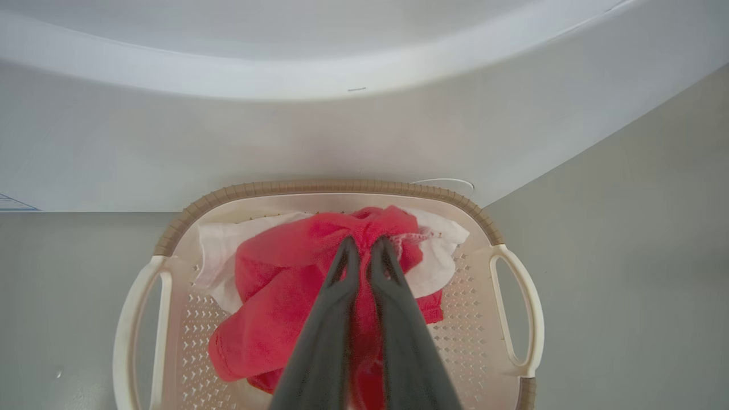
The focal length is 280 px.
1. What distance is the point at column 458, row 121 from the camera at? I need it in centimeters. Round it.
Depth: 19 centimetres.
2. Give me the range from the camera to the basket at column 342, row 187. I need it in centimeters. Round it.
Around 24 centimetres.
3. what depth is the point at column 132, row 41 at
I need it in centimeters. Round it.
13 centimetres from the camera.
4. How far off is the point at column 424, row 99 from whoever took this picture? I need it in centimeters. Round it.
Estimated at 17 centimetres.
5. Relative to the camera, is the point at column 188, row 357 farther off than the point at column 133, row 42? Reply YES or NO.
YES
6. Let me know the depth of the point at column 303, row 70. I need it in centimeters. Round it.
Roughly 15 centimetres.
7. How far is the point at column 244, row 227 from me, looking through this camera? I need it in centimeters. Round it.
It's 22 centimetres away.
